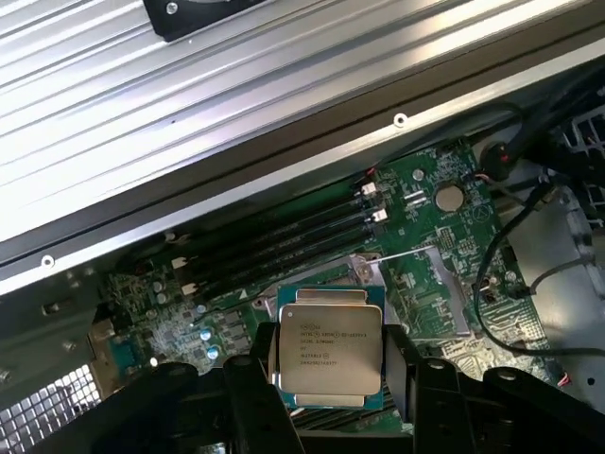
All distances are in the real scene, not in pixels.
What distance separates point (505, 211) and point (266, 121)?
0.20 metres

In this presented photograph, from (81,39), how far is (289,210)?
235 millimetres

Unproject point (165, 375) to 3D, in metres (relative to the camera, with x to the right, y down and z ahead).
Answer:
(-0.036, 0.038, 0.097)

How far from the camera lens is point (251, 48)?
12.06 inches

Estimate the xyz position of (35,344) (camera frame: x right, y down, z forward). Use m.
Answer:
(-0.137, 0.058, 0.189)

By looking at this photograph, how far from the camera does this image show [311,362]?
0.450 ft

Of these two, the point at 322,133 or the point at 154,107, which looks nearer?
the point at 322,133

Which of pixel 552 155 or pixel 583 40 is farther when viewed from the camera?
pixel 552 155

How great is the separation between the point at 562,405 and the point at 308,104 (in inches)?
10.62

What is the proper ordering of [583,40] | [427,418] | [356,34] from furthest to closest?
1. [356,34]
2. [583,40]
3. [427,418]

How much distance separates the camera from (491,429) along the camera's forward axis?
0.299 ft

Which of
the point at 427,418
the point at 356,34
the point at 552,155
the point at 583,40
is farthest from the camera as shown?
the point at 356,34

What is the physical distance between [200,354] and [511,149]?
0.846 ft

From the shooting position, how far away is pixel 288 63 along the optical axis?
1.000 feet

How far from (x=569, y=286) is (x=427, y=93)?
0.24 metres

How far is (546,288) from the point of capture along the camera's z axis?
28.4cm

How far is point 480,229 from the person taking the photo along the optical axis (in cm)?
27.4

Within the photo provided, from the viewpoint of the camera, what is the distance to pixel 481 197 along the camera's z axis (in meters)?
0.28

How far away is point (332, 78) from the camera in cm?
30.4

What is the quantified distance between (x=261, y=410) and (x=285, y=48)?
0.29 meters

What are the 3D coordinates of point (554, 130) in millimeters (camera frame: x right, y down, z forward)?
(186, -74, 271)

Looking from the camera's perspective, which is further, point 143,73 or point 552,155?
point 143,73

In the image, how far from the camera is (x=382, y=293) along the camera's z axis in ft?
0.48
